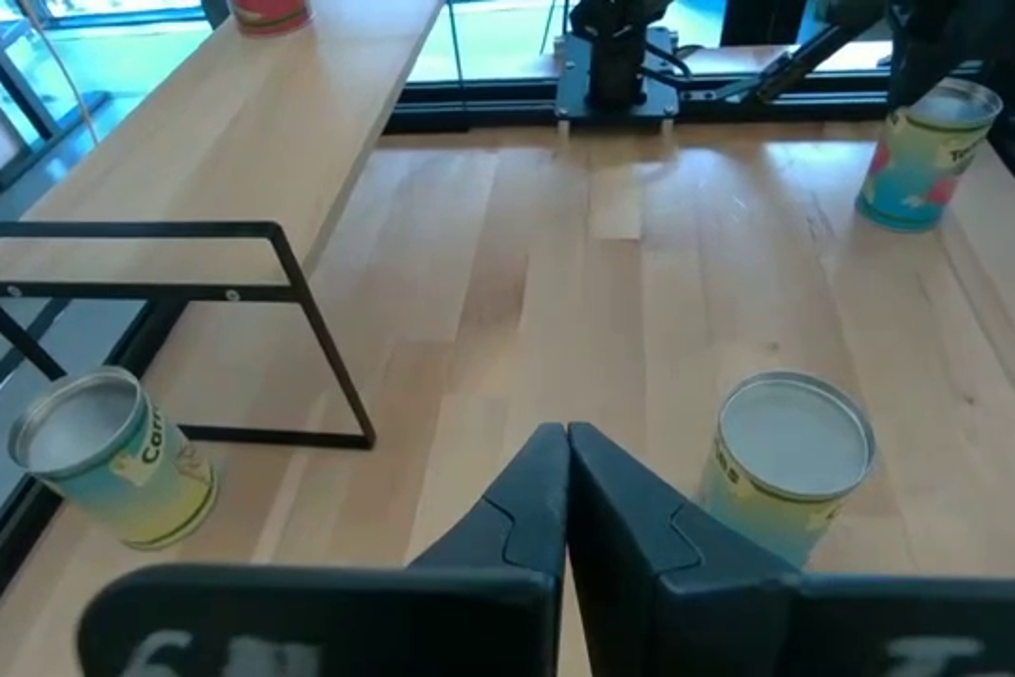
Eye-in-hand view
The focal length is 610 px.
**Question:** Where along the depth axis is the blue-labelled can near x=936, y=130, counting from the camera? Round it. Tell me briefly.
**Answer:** Roughly 44 cm.

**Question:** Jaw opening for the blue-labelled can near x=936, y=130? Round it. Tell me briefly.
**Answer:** Probably around 7 cm.

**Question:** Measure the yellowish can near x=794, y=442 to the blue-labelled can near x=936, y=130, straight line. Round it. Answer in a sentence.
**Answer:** It comes to 32 cm.

